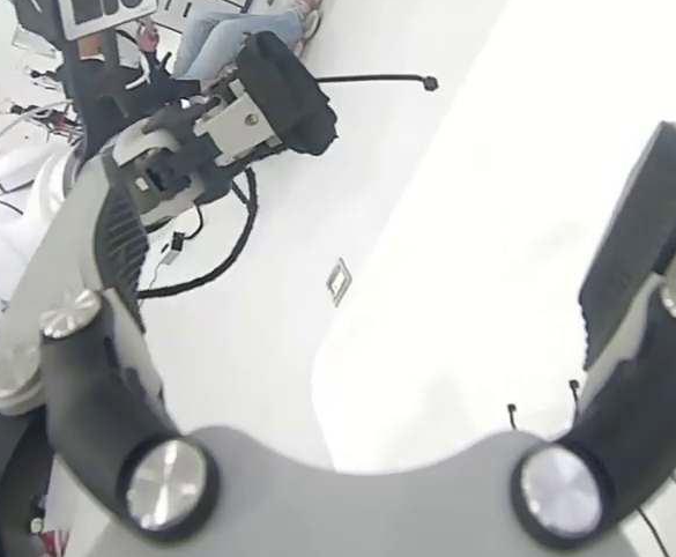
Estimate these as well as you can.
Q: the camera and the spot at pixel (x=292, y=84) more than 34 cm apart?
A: Nope.
